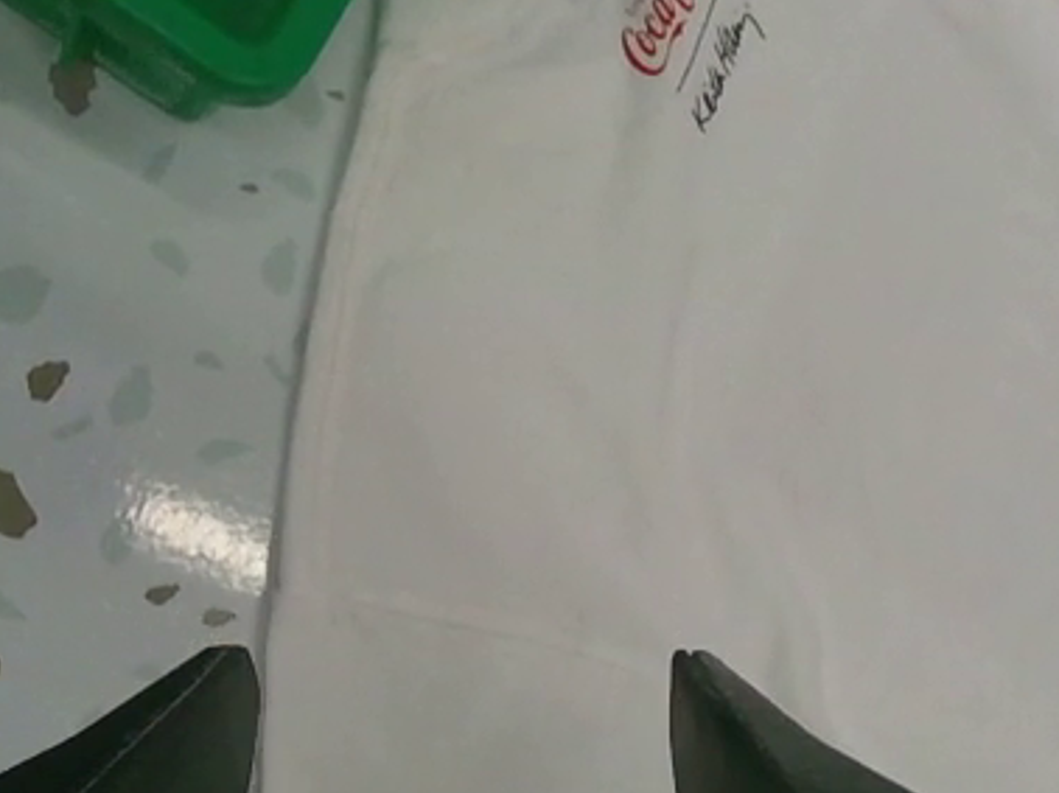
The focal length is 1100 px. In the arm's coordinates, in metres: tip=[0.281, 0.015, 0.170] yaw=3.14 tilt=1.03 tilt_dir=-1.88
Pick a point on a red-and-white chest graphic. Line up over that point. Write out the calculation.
Red-and-white chest graphic: pixel (665, 4)
Going straight down, the gripper lands at: (200, 641)
Offset right in the image ~ 0.155 m
Offset up in the image ~ 0.224 m
Image right, in the arm's axes = (cos(yaw), sin(yaw)) = (cos(3.14), sin(3.14)) = (-1.000, 0.002)
Image up, in the arm's axes = (-sin(yaw), cos(yaw)) = (-0.002, -1.000)
Move = offset right * image right + offset up * image up = 0.155 * (-1.000, 0.002) + 0.224 * (-0.002, -1.000) = (-0.155, -0.224) m
Target = tip + move = (0.281, 0.015) + (-0.155, -0.224) = (0.126, -0.209) m
Distance to move = sqrt((-0.155)**2 + (-0.224)**2) = 0.272 m
Already lined up (within 0.02 m)? 0.272 >= 0.02, so no
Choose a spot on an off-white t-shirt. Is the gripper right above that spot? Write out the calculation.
Off-white t-shirt: pixel (853, 298)
Going straight down, the gripper lands at: (200, 641)
Offset right in the image ~ 0.242 m
Offset up in the image ~ 0.128 m
Image right, in the arm's axes = (cos(yaw), sin(yaw)) = (cos(3.14), sin(3.14)) = (-1.000, 0.002)
Image up, in the arm's axes = (-sin(yaw), cos(yaw)) = (-0.002, -1.000)
Move = offset right * image right + offset up * image up = 0.242 * (-1.000, 0.002) + 0.128 * (-0.002, -1.000) = (-0.242, -0.128) m
Target = tip + move = (0.281, 0.015) + (-0.242, -0.128) = (0.039, -0.113) m
Distance to move = sqrt((-0.242)**2 + (-0.128)**2) = 0.274 m
Lined up (within 0.02 m)? 0.274 >= 0.02, so no
